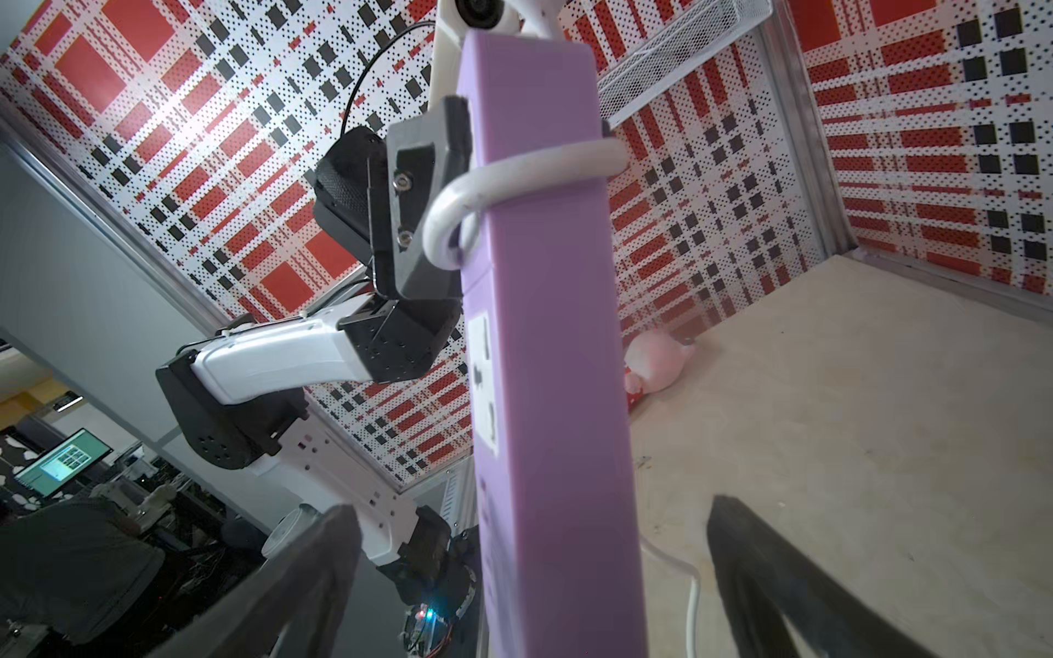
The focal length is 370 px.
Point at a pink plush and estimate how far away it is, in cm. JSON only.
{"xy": [656, 357], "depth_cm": 59.4}
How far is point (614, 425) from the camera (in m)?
0.086
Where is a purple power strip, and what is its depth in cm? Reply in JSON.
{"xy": [550, 417], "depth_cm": 8.3}
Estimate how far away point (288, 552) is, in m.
0.075
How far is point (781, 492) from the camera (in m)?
0.407
